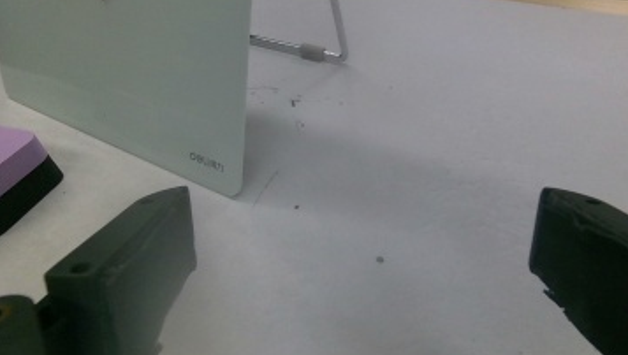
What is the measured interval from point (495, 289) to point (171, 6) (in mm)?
175

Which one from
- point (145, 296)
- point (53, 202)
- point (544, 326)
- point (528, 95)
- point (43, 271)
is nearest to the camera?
point (145, 296)

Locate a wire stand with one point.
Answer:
[321,53]

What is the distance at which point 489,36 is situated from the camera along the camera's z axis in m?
0.291

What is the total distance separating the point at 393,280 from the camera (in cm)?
14.6

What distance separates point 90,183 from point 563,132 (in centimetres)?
25.4

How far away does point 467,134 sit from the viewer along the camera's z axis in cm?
20.8

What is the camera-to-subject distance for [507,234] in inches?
6.22

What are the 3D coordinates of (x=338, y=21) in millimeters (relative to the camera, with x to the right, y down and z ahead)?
(16, -99, 242)

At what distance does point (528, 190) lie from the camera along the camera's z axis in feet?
0.576

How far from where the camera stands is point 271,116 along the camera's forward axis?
0.763 feet

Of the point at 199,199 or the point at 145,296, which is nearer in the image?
the point at 145,296

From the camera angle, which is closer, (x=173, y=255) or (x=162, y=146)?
(x=173, y=255)

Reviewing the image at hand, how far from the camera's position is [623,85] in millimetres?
232

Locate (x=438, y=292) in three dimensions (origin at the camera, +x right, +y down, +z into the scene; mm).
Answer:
(47, 43, 141)

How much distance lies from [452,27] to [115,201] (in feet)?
0.903

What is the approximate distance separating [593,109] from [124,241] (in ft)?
0.825

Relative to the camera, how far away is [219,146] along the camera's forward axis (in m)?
0.178
